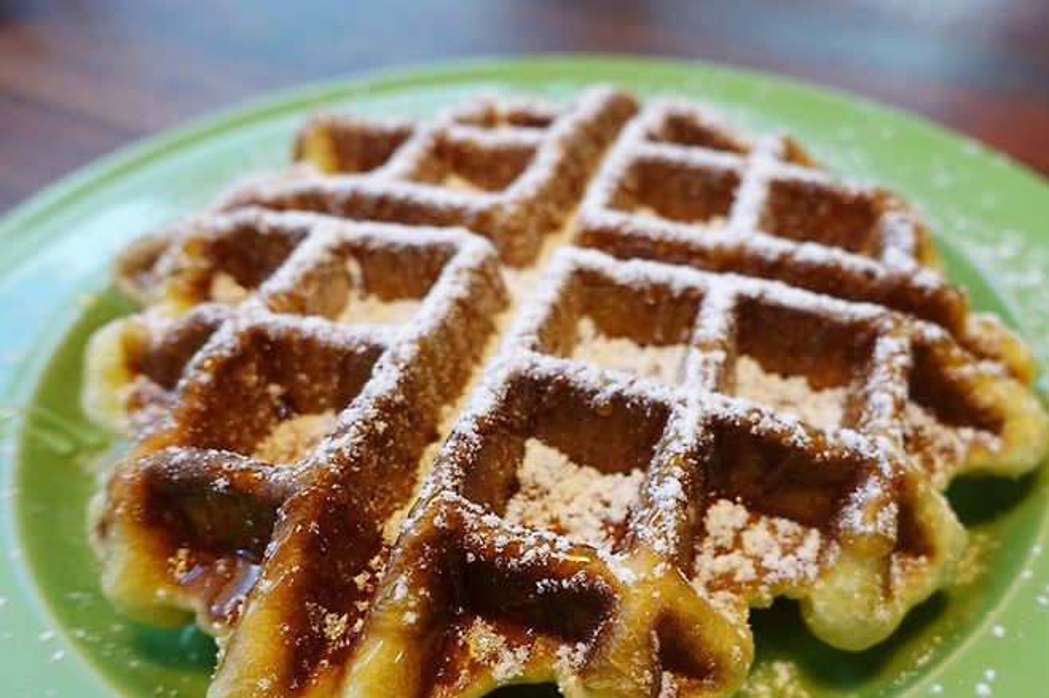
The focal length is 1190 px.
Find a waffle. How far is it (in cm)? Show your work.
Position in the image: (531, 431)
Opposite edges: (109, 478), (1025, 367)
Size in pixels = √((1025 - 109)² + (478 - 367)²) = 923 px
True size ≈ 12.5 cm
Depth = focal length × true size / size in pixels = 1190 × 12.5 / 923 = 16.1 cm
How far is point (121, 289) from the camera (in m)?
0.200
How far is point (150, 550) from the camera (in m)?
0.151
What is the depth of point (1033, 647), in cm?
15.3
